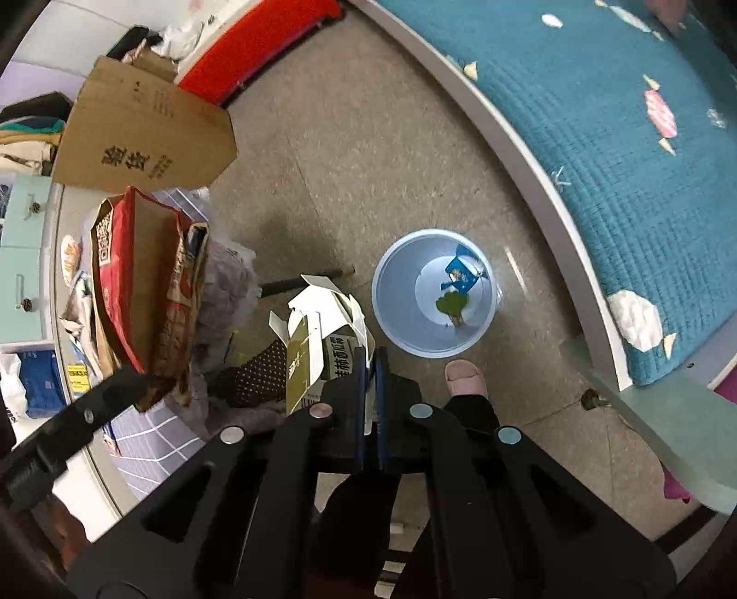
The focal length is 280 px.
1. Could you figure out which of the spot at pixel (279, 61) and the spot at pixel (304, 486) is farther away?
spot at pixel (279, 61)
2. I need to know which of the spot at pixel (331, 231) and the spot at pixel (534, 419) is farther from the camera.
spot at pixel (331, 231)
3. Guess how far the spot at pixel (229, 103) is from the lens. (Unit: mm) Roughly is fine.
1168
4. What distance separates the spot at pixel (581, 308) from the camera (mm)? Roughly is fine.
376
